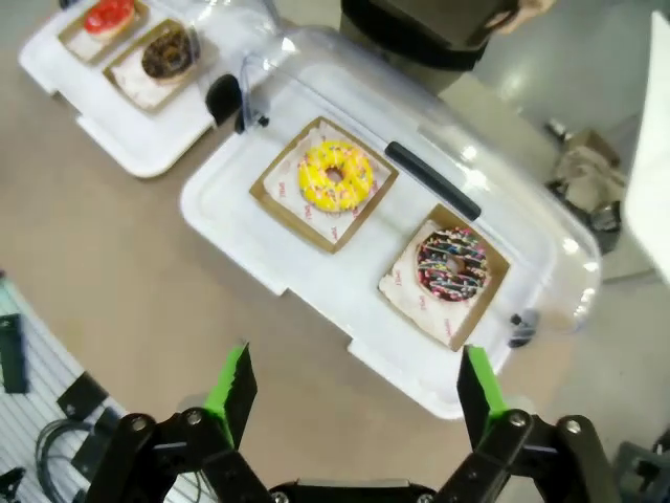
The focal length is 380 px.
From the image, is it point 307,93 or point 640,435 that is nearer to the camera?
point 307,93

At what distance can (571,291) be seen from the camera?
0.52 m

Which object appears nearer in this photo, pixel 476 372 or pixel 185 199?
pixel 476 372

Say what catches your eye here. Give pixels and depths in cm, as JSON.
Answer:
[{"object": "yellow donut", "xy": [335, 176], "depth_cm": 48.3}]

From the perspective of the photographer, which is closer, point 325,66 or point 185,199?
point 185,199

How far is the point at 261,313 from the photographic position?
45.1cm

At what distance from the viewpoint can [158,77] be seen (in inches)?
18.21

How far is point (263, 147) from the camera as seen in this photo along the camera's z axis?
473 millimetres

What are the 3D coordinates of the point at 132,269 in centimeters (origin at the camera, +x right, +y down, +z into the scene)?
(-26.1, 1.3, 43.8)

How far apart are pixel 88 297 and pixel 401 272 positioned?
0.41 meters

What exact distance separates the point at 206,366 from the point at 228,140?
11.20 inches

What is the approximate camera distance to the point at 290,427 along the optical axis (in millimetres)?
430

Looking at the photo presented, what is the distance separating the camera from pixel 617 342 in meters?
1.49

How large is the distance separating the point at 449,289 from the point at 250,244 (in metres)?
0.25

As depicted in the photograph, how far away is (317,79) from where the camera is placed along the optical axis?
49.9 cm

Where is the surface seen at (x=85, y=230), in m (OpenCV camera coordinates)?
(-0.341, -0.041, 0.437)

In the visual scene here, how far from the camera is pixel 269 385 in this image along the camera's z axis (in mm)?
437

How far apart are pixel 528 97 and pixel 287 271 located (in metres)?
1.87
